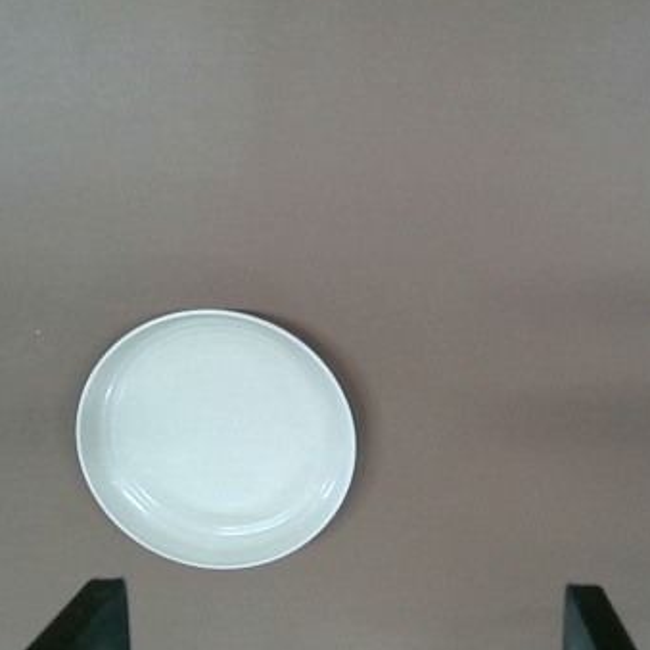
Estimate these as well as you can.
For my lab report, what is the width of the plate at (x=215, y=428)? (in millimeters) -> 199 millimetres
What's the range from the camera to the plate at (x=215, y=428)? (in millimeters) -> 548 millimetres
